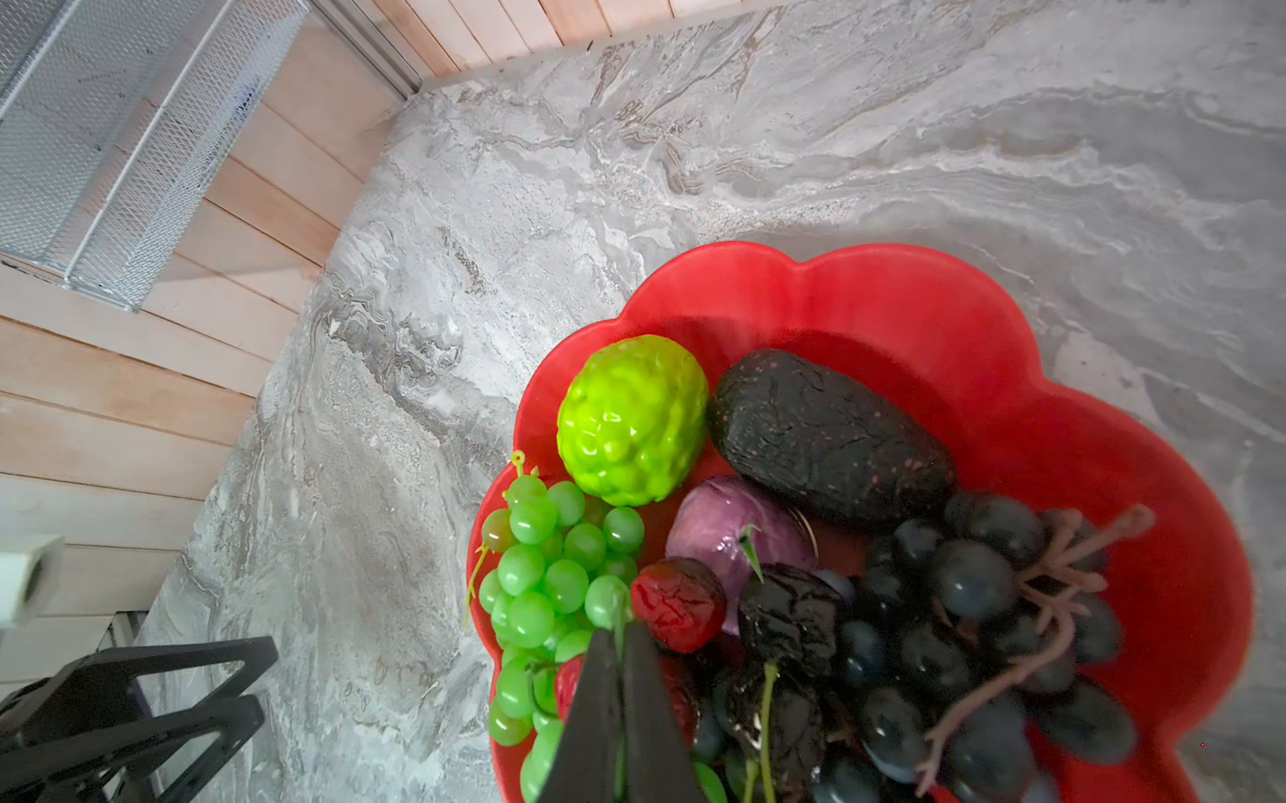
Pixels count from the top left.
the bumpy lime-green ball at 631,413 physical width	59 mm.
